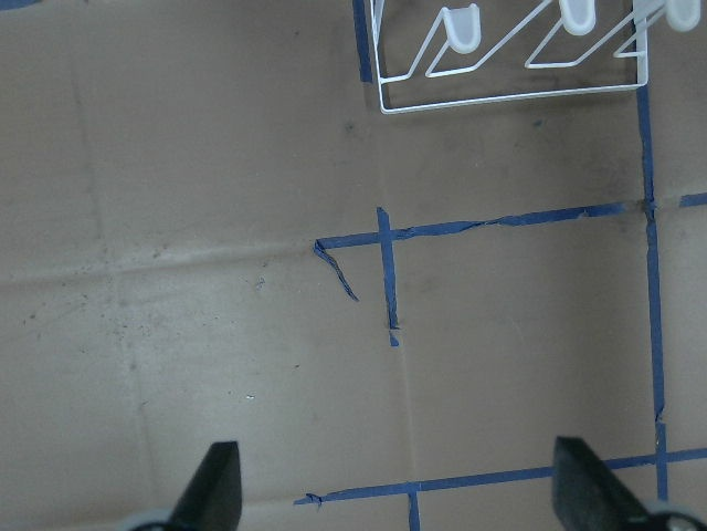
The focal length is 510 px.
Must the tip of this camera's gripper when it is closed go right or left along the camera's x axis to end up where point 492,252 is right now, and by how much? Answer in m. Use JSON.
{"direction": "right", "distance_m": 0.111}

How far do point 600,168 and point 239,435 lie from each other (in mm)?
409

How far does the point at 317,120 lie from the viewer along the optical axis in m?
0.450

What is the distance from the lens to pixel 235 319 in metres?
0.470

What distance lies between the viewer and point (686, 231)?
1.517ft

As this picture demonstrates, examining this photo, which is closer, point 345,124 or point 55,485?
point 345,124

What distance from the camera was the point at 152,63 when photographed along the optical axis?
445 millimetres

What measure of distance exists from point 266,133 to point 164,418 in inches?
11.01

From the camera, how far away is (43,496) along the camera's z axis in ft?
1.605

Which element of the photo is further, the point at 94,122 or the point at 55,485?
the point at 55,485

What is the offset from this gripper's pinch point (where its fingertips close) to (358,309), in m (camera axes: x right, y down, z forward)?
(-0.009, -0.018, 0.309)

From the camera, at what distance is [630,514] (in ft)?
0.358

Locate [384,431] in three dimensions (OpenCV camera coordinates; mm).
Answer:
(27, 156, 482)

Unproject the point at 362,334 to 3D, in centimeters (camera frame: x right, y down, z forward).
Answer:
(0.6, 6.3, 47.2)

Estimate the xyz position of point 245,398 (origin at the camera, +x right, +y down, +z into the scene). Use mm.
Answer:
(-102, 124, 478)

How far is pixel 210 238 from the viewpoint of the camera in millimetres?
462

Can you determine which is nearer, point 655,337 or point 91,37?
point 91,37

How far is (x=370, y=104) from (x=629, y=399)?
362 mm

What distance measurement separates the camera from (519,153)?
0.454m

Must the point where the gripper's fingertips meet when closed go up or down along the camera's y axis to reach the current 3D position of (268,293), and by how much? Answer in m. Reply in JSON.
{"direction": "up", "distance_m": 0.032}

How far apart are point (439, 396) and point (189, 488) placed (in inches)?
15.08

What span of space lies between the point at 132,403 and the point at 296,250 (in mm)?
211

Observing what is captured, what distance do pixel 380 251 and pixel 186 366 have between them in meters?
0.208

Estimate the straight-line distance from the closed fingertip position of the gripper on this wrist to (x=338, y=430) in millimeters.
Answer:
337

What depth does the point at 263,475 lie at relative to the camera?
48.7 cm
